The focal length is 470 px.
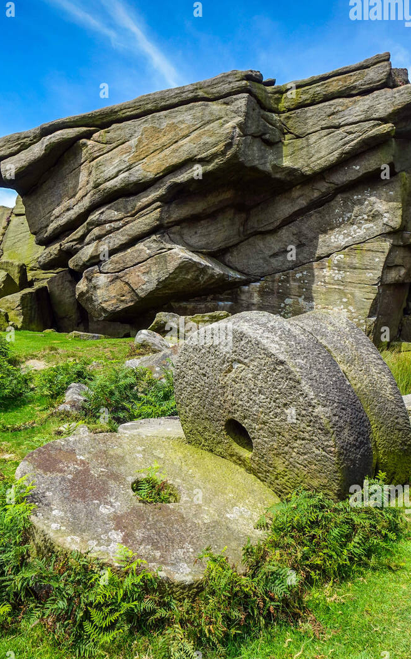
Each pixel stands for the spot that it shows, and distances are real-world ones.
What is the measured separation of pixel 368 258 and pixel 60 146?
48.3ft

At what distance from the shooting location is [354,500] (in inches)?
183

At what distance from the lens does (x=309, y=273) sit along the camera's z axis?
72.1ft

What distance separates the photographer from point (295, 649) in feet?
11.3

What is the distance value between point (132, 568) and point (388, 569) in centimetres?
243

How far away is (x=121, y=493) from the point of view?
4.68 m

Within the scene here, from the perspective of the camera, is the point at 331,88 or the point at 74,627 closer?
the point at 74,627

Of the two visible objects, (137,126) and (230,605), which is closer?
(230,605)

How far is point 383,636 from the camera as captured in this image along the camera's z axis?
11.4ft

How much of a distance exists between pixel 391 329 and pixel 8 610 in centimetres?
2145

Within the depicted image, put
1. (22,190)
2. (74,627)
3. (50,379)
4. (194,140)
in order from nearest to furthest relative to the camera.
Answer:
(74,627), (50,379), (194,140), (22,190)

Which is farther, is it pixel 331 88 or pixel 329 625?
pixel 331 88

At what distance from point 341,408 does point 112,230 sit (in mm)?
18591

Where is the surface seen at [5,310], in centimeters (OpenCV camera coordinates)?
(-947, -88, 2214)

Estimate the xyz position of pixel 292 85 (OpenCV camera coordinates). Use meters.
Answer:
(3.94, -11.02, 22.18)

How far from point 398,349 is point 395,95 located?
10.7m

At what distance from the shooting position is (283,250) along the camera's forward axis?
22.7 meters

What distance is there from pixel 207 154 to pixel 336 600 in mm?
18576

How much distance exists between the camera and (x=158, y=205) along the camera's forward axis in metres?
20.9

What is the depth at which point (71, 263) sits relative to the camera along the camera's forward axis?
2292 cm

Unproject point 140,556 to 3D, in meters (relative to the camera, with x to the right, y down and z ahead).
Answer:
(-0.55, 1.92, 3.83)

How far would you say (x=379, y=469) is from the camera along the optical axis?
527cm

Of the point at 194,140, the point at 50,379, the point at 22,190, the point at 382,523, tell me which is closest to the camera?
the point at 382,523
